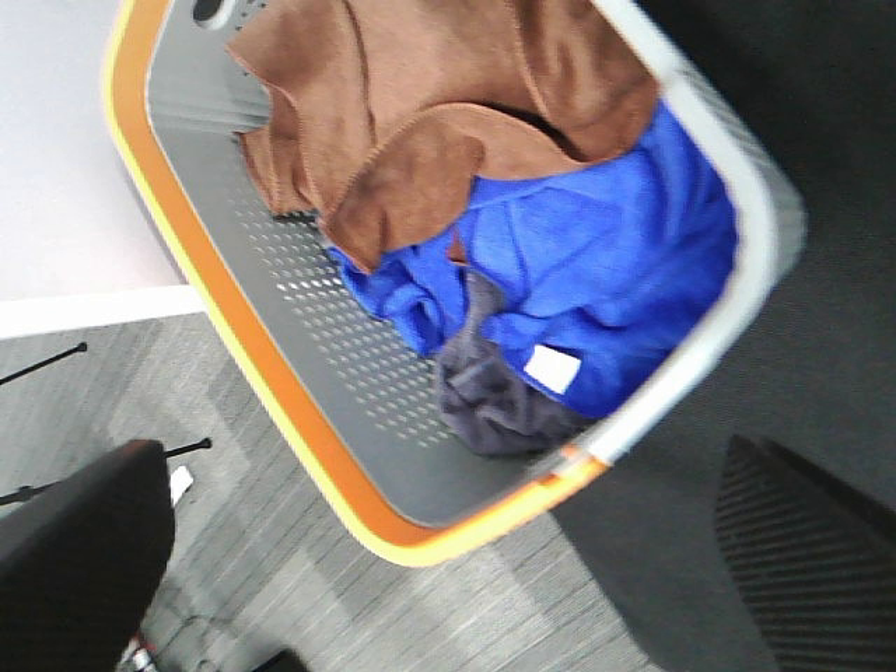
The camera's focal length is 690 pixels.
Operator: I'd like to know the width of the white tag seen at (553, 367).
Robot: 29 mm
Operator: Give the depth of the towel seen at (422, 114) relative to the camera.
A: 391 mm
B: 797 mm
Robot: A
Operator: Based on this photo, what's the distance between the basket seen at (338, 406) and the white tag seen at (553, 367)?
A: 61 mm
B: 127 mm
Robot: B
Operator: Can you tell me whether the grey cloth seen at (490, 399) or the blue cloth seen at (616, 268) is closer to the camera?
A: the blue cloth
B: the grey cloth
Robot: A
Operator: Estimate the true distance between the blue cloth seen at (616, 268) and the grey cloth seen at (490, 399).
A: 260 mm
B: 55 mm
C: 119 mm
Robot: C
